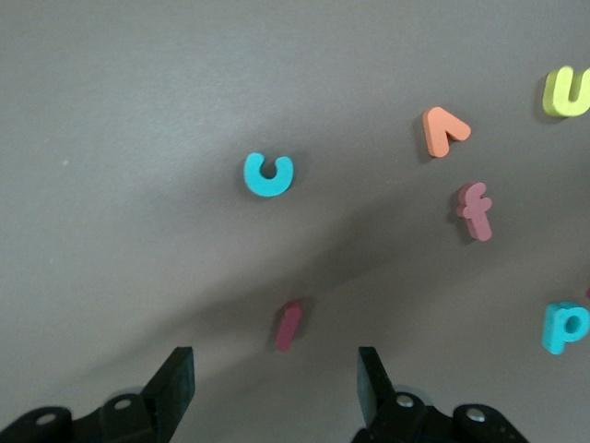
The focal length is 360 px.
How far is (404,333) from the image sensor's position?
215mm

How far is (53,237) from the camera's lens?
185 mm

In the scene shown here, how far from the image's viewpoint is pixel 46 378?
0.656ft

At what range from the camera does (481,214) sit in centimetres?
19.9

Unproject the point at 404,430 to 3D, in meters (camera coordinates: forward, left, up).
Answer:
(0.095, -0.028, -0.055)

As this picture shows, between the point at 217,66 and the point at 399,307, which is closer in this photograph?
the point at 217,66

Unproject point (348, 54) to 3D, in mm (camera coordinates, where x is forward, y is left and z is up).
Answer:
(181, -26, 87)

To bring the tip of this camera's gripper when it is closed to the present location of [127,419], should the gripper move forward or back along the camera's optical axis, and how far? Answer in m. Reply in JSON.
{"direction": "back", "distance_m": 0.063}

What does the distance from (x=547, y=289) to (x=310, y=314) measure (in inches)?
5.80

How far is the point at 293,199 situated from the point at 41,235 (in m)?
0.133

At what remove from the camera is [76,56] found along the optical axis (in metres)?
0.169

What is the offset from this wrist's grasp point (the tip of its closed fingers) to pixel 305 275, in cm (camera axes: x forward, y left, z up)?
(3.8, -1.5, 3.4)

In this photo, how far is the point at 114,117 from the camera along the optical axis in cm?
17.6

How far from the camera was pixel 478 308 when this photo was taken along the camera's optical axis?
21.6cm

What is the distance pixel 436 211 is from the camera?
0.662 ft

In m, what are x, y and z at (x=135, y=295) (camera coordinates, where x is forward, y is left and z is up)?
(0.195, 0.089, -0.038)

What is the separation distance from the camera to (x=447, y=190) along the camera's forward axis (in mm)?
200

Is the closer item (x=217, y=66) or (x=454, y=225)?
(x=217, y=66)

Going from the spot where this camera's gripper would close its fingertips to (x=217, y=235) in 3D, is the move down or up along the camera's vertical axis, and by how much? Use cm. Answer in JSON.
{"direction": "up", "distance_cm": 5.7}

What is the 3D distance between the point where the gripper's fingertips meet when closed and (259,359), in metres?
0.050

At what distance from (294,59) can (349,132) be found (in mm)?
46

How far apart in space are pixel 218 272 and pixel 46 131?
0.110 metres

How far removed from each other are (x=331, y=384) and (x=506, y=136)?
176 mm

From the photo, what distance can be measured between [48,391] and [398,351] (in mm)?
205

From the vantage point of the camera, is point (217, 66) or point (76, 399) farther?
point (76, 399)
